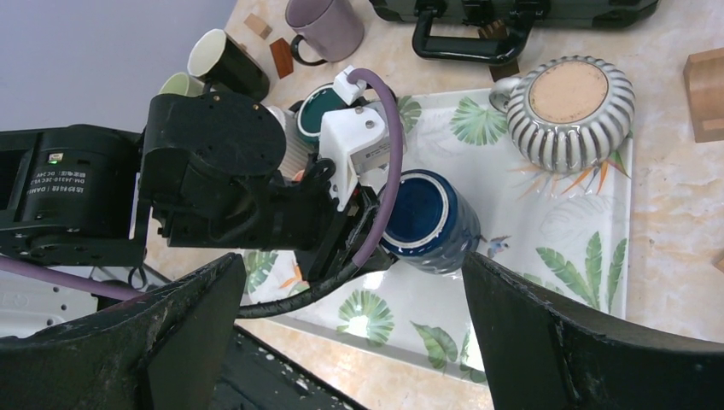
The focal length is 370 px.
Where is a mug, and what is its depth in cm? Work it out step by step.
Pixel: (566, 106)
Edges: (549, 62), (589, 166)
Size in the image = √((589 - 549)² + (166 - 62)²) = 111 px
Physical size ≈ 9.8 cm
Distance = focal length · physical size / size in the image = 370 · 9.8 / 111 = 32.7 cm
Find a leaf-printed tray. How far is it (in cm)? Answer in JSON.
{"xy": [554, 217], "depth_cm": 35.3}
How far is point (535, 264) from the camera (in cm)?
34.8
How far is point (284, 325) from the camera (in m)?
0.454
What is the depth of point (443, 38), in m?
0.431
